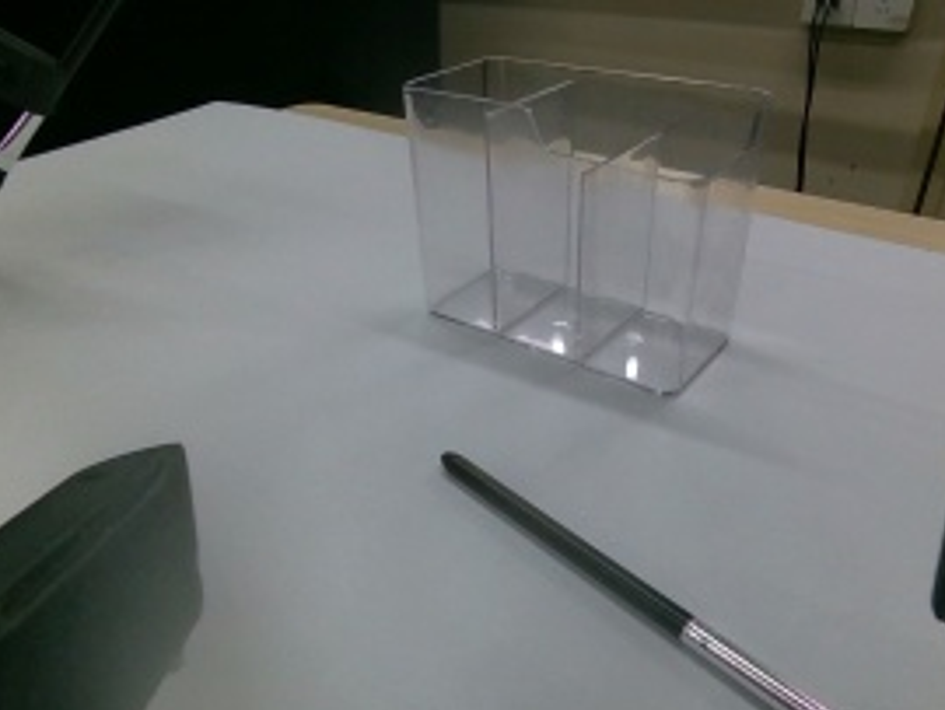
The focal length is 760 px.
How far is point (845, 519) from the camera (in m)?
0.236
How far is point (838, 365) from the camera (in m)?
0.304
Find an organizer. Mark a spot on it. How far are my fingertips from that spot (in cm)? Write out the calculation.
Where the fingertips would meet: pixel (555, 462), depth ≈ 11.2 cm
Organizer: pixel (586, 166), depth ≈ 25.9 cm
Ahead = object depth - fingertip depth = 25.9 - 11.2 = 14.7 cm
Right of the fingertips ≈ 2.2 cm
Down from the fingertips ≈ -9.2 cm
Distance = sqrt(ahead^2 + right^2 + down^2) = sqrt(14.7^2 + 2.2^2 + (-9.2)^2) = 17.5 cm
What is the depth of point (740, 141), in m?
0.275
